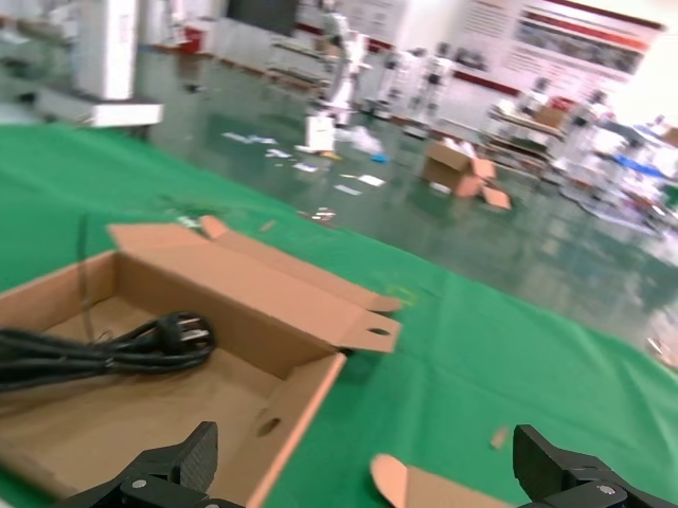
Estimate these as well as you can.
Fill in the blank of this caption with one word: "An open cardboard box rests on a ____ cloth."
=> Green
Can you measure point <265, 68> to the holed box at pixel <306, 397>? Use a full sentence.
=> Going straight from point <265, 68> to the holed box at pixel <306, 397> covers 6.42 meters.
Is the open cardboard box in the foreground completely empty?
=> No, it isn't empty.
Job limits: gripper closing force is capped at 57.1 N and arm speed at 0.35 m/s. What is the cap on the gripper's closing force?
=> 57.1 N
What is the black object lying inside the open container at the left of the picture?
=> It is a bundled black power cable with a plug.
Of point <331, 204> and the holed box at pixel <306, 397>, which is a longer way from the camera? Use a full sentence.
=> In this photo, of point <331, 204> and the holed box at pixel <306, 397>, the more distant one is point <331, 204>.
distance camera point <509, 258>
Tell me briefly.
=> Point <509, 258> sits 3.12 meters from the camera.
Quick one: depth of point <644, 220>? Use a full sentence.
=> The estimated depth of point <644, 220> from the camera is 4.70 meters.
